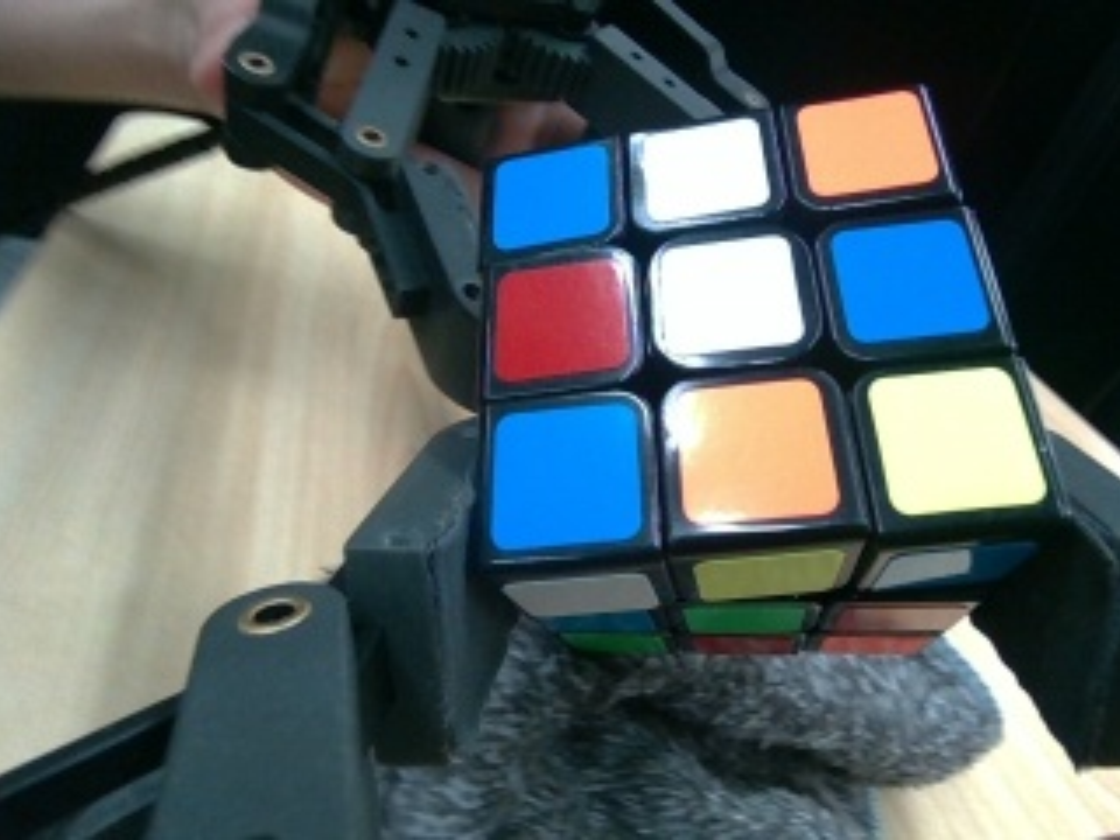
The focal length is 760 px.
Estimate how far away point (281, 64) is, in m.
0.140
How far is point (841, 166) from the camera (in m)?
0.090
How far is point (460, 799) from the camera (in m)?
0.124
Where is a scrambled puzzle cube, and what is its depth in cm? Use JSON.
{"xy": [750, 330], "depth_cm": 8.2}
